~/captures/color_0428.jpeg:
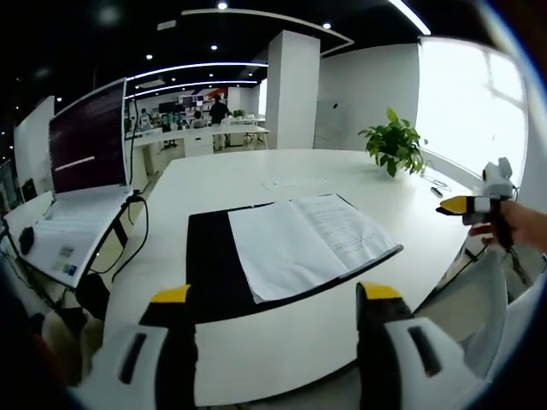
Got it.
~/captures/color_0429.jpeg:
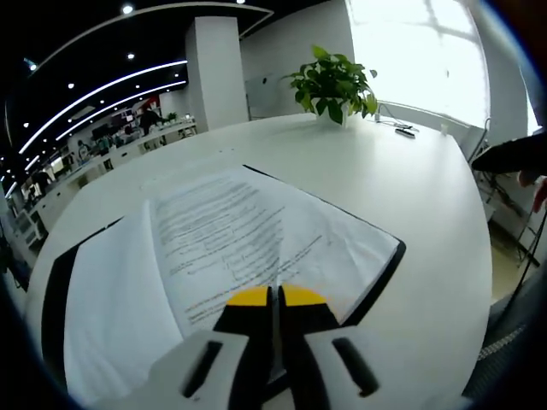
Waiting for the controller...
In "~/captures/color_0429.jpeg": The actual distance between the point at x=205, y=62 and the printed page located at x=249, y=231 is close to 2.90 m.
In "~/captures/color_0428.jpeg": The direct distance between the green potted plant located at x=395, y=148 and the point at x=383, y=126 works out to 0.15 m.
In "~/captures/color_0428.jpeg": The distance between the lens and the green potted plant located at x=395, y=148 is 0.76 m.
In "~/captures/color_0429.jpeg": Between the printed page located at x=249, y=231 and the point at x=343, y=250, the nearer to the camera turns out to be the point at x=343, y=250.
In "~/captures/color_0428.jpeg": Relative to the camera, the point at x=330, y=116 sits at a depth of 3.28 m.
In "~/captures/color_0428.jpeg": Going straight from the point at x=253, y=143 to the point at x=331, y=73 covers 2.77 m.
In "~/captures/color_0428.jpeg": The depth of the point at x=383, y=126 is 0.81 m.
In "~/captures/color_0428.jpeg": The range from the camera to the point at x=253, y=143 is 4.75 m.
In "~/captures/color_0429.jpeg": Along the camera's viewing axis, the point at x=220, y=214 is 0.20 m out.
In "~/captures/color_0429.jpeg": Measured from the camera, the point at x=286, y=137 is 0.54 m away.
